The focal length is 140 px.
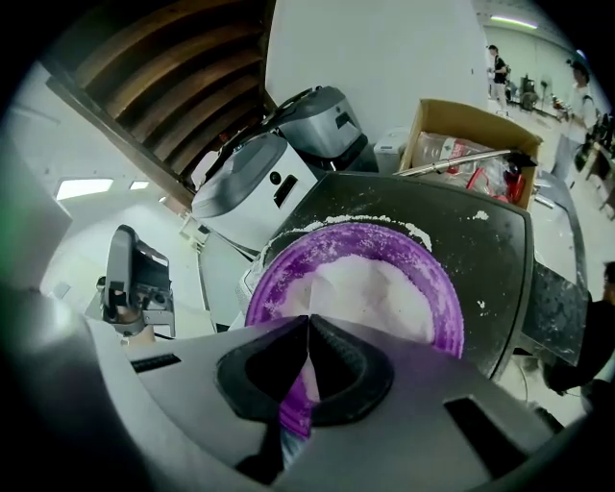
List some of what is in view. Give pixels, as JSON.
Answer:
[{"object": "thin purple strip", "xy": [290, 408]}]

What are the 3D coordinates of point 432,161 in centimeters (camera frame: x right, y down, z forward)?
(55.0, -37.1, 48.1)

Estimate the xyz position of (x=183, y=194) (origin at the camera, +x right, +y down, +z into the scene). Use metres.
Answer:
(-1.272, -0.500, 1.133)

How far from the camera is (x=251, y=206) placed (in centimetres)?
50.8

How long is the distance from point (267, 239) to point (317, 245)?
509 mm

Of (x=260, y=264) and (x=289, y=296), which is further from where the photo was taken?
(x=260, y=264)

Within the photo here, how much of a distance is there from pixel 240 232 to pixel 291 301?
494mm

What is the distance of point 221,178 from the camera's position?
17.51 inches

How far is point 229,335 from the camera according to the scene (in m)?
0.064

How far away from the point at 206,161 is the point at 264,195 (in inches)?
15.75

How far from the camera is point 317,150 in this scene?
85.8cm

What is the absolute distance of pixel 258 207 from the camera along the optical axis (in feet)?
1.736

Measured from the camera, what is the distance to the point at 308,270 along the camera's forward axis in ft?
0.552

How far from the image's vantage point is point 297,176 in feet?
2.043

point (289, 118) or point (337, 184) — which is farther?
point (289, 118)

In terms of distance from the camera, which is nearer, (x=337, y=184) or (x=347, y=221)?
(x=347, y=221)

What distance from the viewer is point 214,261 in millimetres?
2668

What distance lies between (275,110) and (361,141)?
26.70 inches
